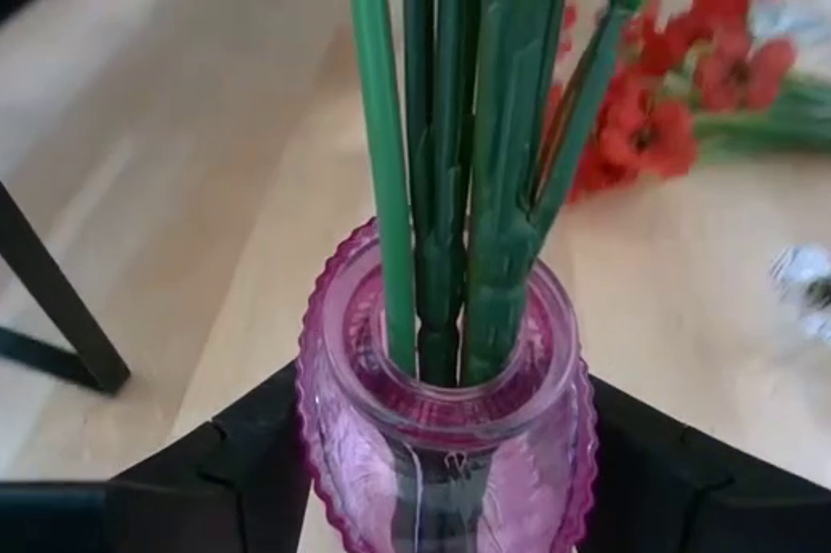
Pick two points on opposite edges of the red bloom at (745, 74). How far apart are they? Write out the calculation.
Actual size ≈ 3.2 cm
Edge pixels: (745, 34), (745, 106)
Size in the image = 106 - 34 = 72 px
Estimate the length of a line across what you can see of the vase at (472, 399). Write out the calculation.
Actual size ≈ 4.3 cm
Edge pixels: (297, 399), (591, 399)
Size in the image = 591 - 297 = 294 px
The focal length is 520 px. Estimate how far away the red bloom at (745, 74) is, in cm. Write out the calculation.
Depth = focal length * actual size / size in the image = 520 * 3.2 / 72 = 23.1 cm
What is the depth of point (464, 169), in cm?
6.2
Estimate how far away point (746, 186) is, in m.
0.249
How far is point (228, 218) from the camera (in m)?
0.243
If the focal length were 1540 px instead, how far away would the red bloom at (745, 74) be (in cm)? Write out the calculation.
Depth = focal length * actual size / size in the image = 1540 * 3.2 / 72 = 68.4 cm
